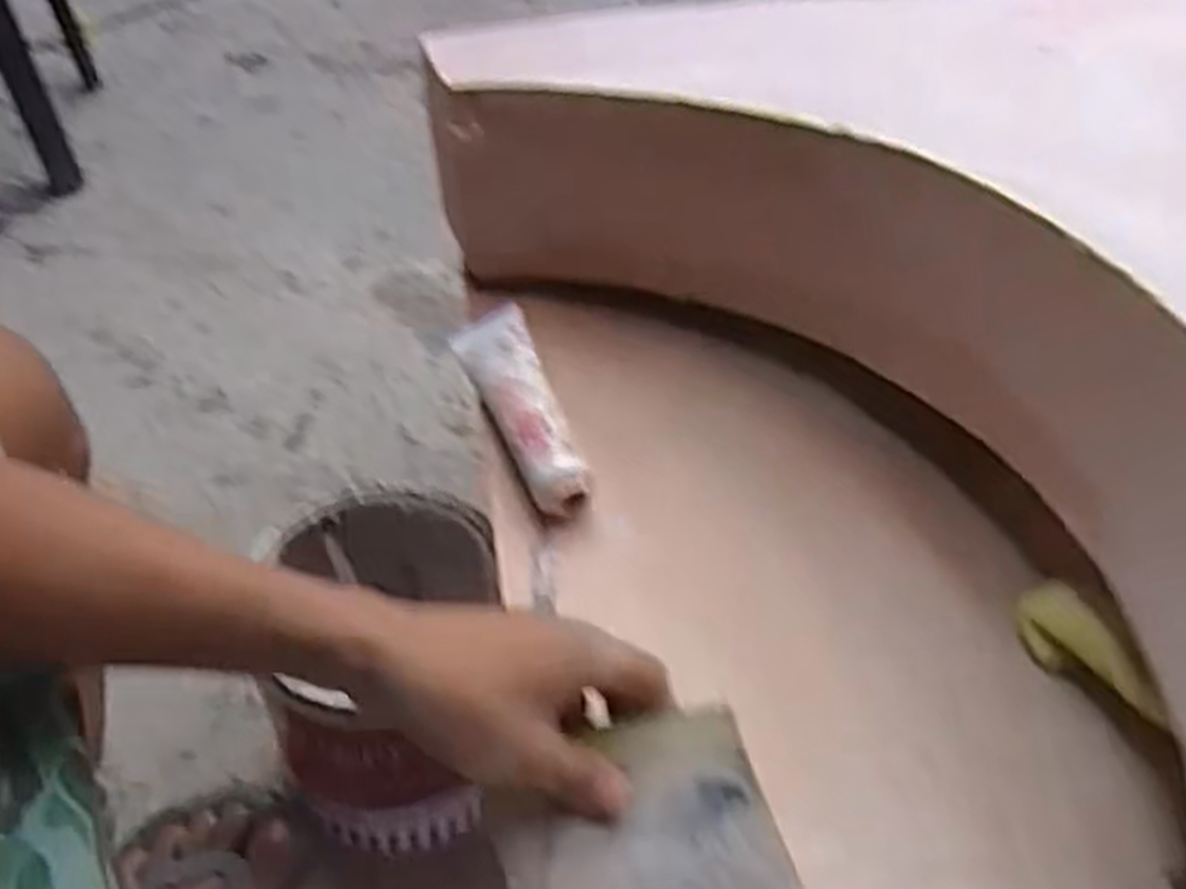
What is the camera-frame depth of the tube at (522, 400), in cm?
65.3
